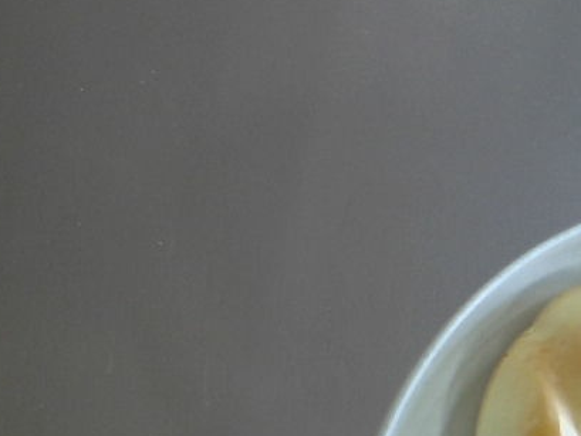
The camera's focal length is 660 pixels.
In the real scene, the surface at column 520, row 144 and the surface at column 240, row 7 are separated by 15 cm, point to point.
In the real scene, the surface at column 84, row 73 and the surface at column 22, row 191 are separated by 6 cm, point to point.
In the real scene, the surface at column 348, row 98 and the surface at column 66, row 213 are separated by 13 cm, point to point.
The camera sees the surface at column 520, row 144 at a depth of 32 cm.
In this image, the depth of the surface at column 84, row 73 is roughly 29 cm.
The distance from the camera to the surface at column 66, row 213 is 28 cm.
